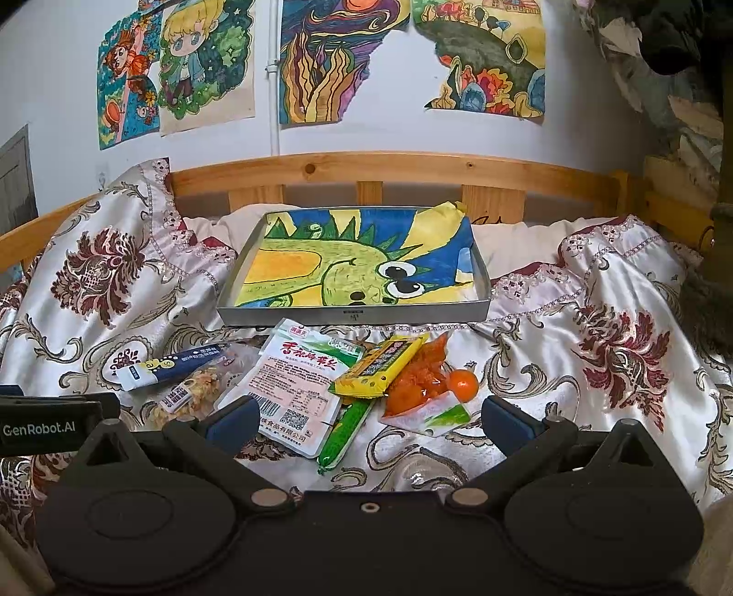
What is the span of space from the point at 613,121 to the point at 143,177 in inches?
36.49

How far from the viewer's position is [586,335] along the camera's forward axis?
32.1cm

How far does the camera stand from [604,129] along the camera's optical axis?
0.496 m

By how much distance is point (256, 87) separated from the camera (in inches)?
21.54

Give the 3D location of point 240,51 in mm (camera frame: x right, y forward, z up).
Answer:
(-266, 506, 542)

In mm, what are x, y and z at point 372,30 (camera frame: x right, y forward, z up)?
(4, 476, 536)

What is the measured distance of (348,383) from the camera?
0.294 meters

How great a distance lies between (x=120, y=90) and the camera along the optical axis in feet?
1.781

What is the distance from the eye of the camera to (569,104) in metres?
0.490

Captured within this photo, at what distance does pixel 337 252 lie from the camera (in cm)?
53.5

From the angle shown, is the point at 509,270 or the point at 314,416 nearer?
the point at 314,416

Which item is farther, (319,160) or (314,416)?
(319,160)

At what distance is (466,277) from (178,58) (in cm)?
76.7

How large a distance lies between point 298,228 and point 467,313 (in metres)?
0.336

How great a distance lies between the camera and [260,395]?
0.285 meters

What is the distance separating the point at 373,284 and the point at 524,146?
1.355 ft

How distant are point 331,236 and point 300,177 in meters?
0.133

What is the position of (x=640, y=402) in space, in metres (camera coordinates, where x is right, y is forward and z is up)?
(0.238, 0.226, -0.076)

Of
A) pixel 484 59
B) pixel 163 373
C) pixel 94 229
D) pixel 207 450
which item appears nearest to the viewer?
pixel 207 450

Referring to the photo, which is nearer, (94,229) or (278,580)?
(278,580)

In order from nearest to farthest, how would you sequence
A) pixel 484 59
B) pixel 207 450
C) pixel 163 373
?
pixel 207 450 < pixel 163 373 < pixel 484 59

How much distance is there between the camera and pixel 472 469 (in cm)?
19.4

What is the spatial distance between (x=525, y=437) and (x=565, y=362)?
24.1 centimetres
